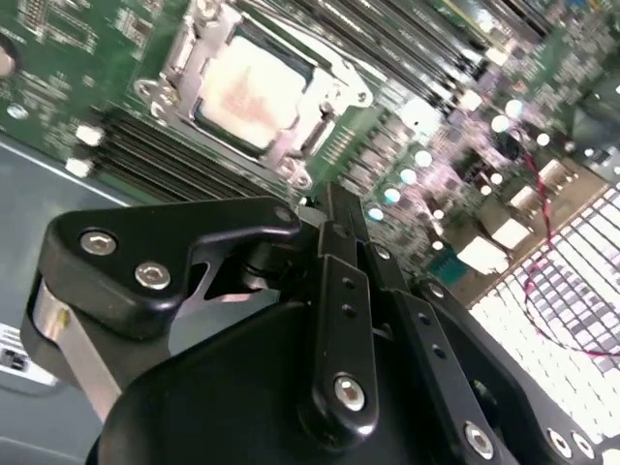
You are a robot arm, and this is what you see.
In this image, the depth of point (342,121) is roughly 20cm.
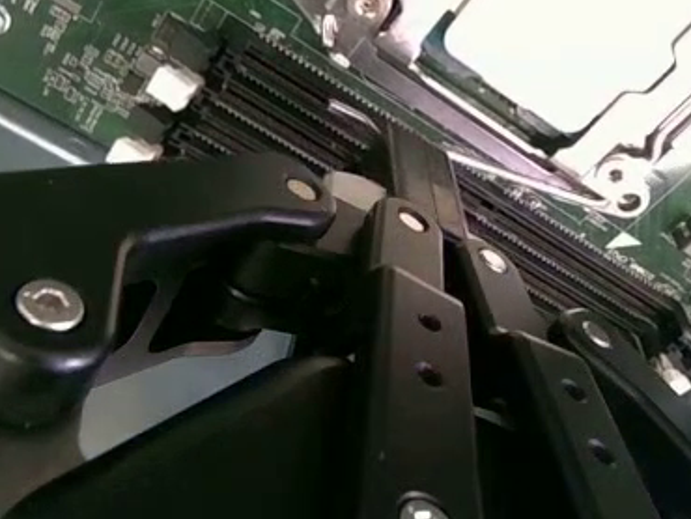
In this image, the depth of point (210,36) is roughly 15cm.
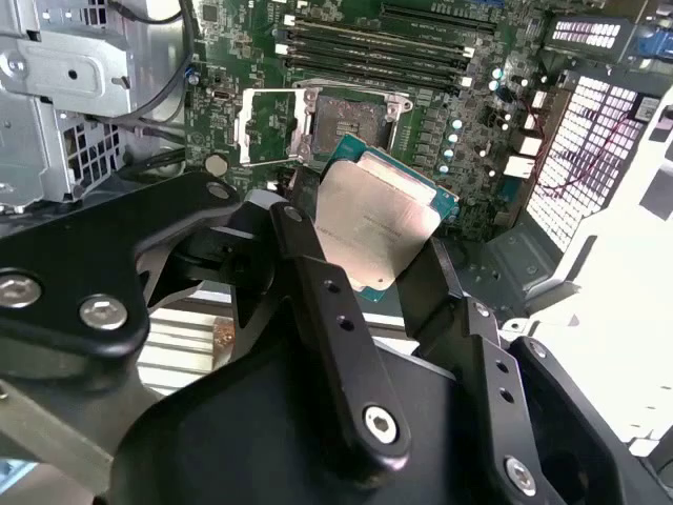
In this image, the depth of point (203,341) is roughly 53cm.
